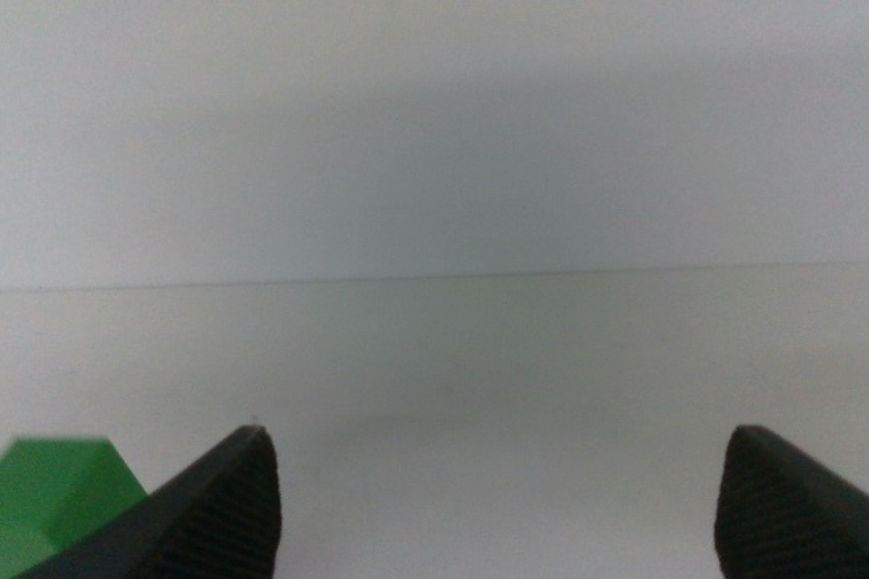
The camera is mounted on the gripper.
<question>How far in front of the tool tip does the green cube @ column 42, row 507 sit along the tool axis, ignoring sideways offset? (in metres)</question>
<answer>about 0.158 metres</answer>
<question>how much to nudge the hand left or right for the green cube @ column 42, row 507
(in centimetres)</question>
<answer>left by 18.5 centimetres</answer>
